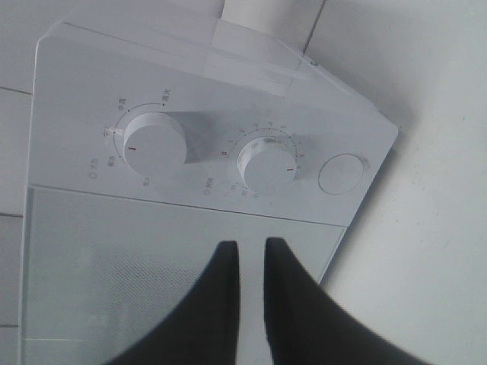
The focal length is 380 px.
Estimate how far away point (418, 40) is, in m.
0.291
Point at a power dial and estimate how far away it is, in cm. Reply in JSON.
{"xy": [266, 161], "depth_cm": 24.5}
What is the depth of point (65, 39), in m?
0.202
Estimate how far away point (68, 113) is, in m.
0.220
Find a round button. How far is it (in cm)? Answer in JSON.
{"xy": [340, 174], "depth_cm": 28.0}
